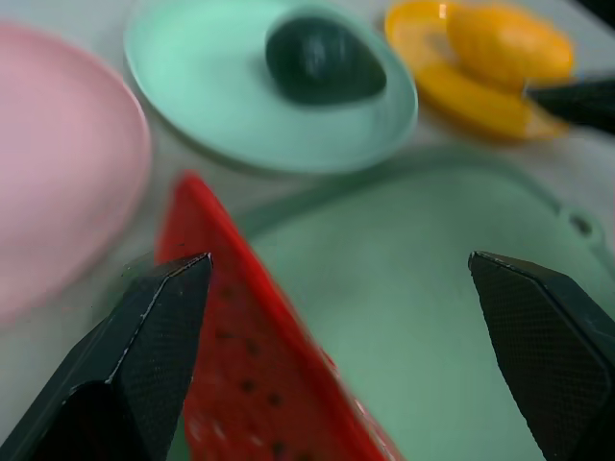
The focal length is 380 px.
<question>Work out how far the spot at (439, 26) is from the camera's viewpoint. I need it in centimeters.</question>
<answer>37.6 cm</answer>
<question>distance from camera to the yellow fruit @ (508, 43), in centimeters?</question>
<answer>31.5 cm</answer>
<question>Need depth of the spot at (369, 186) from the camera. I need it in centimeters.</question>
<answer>24.4 cm</answer>
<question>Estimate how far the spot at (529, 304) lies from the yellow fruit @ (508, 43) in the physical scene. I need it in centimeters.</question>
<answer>32.2 cm</answer>
